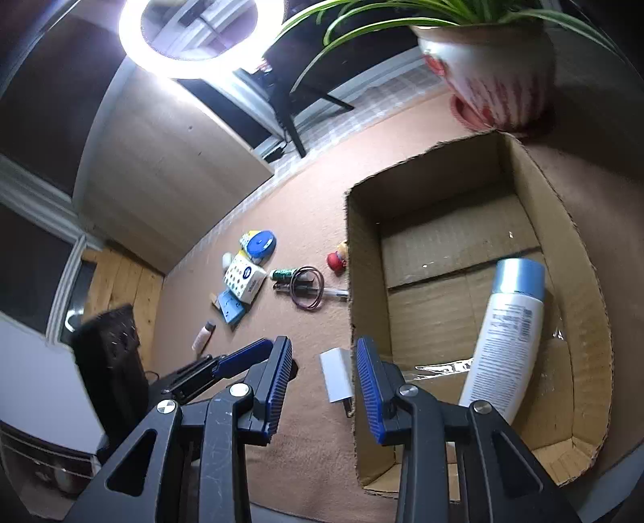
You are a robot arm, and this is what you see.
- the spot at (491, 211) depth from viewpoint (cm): 19
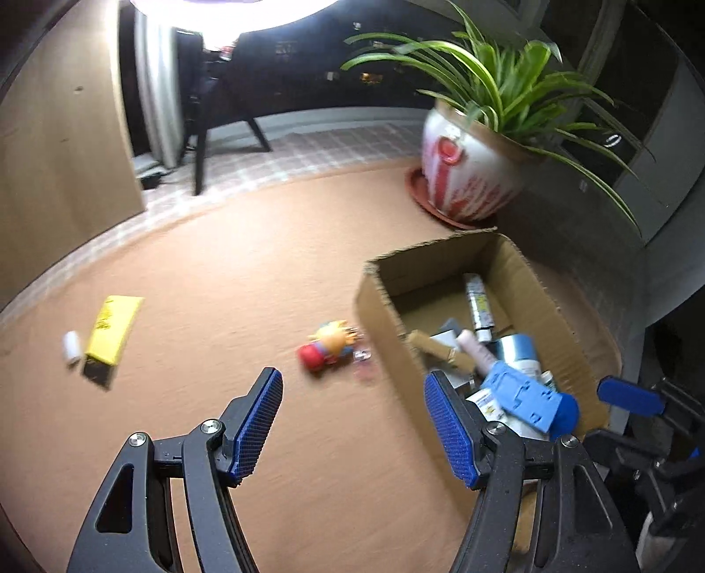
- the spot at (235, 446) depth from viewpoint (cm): 7
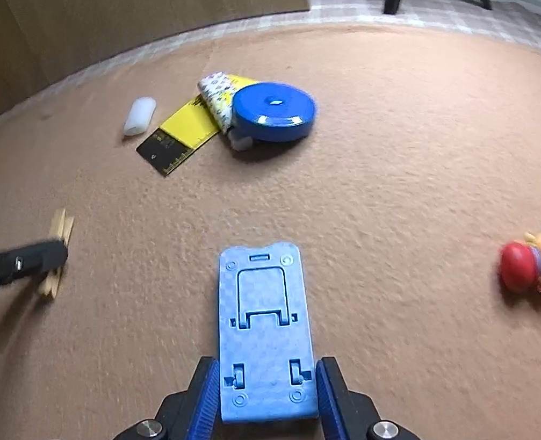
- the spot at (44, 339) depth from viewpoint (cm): 16
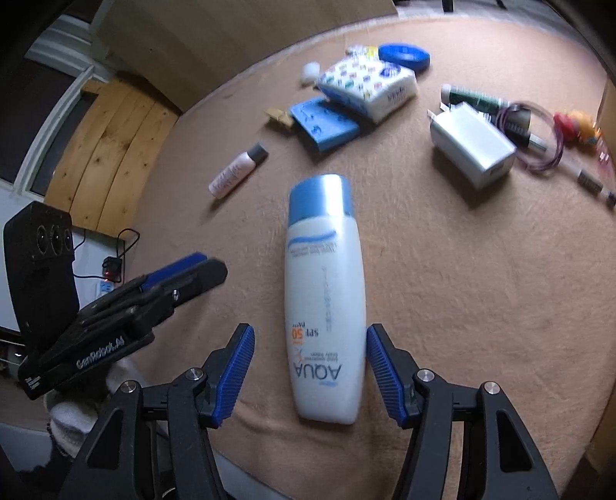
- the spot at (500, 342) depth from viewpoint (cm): 9
